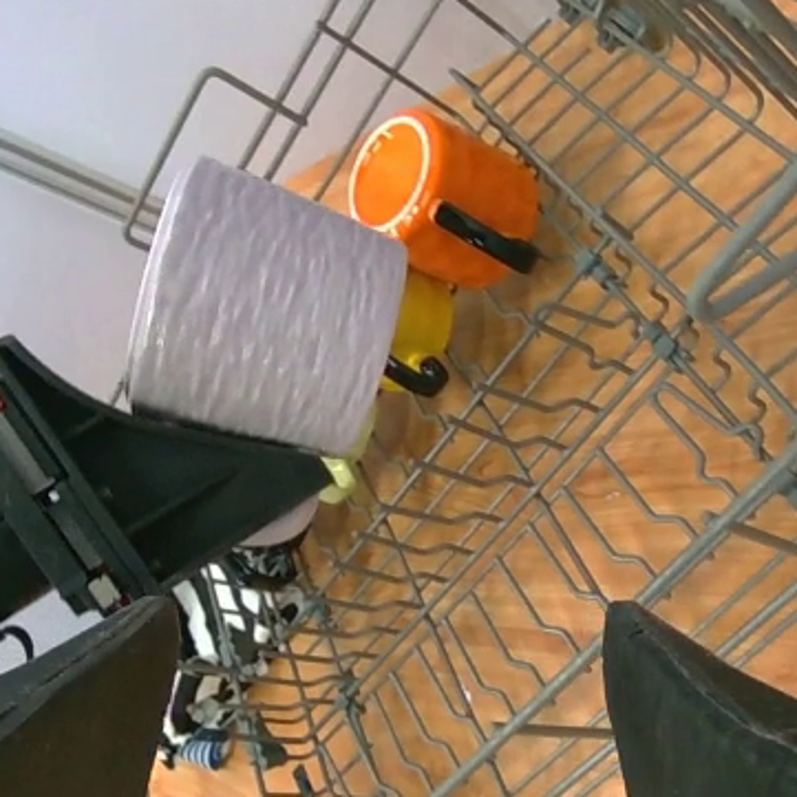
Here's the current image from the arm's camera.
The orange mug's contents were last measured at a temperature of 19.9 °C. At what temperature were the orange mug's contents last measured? 19.9 °C
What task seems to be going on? Loading or unloading a dish rack
How wide is the object at pixel (431, 195), so I know how far to open the claw? 8.5 cm.
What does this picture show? It shows several cups in a grey wire dish rack on a wood-look surface, with black gripper parts in the foreground.
How long do you think the object at pixel (431, 195) is? 12.8 cm.
how far between the object at pixel (431, 195) and the dish rack at pixel (718, 427) 20.3 cm.
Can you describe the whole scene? A grey wire rack sits over a wood-grain surface beside a pale wall, holding an orange mug, a yellow mug and other items. A textured pale lilac cup is next to a black gripper part on the left, and dark gripper fingers show at the bottom. Some black and white patterned items are visible at the lower left.
